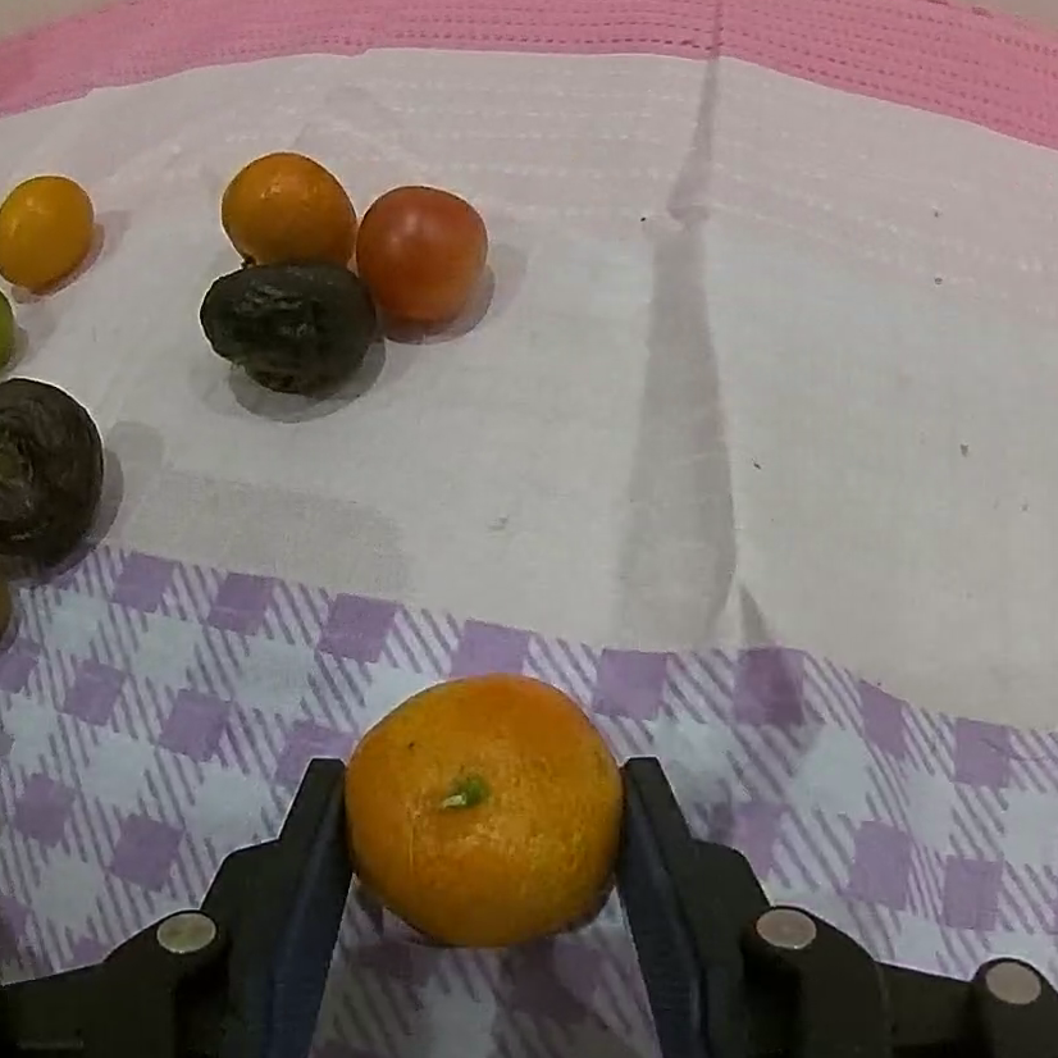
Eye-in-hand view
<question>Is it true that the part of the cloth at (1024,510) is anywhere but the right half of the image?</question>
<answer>no</answer>
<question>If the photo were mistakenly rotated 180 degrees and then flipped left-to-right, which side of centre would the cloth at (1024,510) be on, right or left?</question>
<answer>right</answer>
